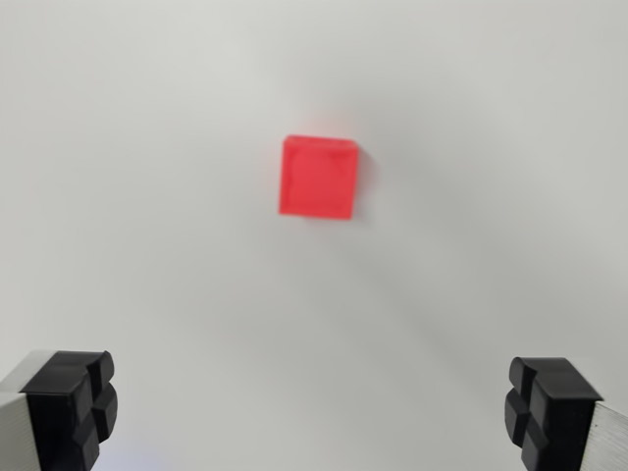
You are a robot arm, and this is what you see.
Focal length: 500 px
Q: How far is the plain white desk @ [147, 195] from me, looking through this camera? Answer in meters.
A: Estimated at 0.414 meters.
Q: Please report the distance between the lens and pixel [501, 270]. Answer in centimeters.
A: 43.1 centimeters.
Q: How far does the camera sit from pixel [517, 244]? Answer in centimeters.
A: Looks like 42.5 centimeters.
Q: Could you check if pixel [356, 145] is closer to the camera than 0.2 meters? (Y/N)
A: N
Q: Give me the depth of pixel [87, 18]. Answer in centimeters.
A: Looks like 37.7 centimeters.
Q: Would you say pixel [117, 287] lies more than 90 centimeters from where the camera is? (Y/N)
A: N
